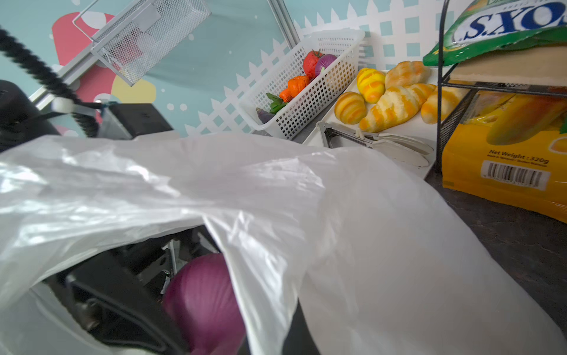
Q: I wonder if the surface at x=482, y=215 is further away from the camera than the surface at x=418, y=37.
A: no
Q: From this vantage point, how far off is the surface at x=511, y=65?
A: 6.8 inches
Q: please estimate depth for the surface at x=370, y=35
A: 20.1 inches
Q: Say how far the surface at x=482, y=215 is from the surface at x=293, y=115.
A: 15.1 inches
